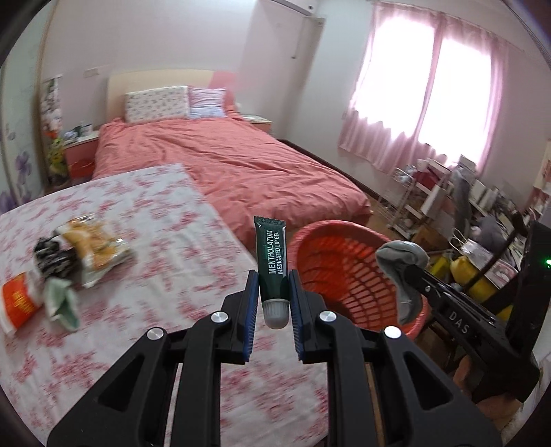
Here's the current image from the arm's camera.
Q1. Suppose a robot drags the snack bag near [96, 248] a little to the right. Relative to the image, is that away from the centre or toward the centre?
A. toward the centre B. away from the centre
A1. A. toward the centre

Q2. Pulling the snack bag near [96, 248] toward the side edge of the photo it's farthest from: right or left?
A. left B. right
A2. B. right

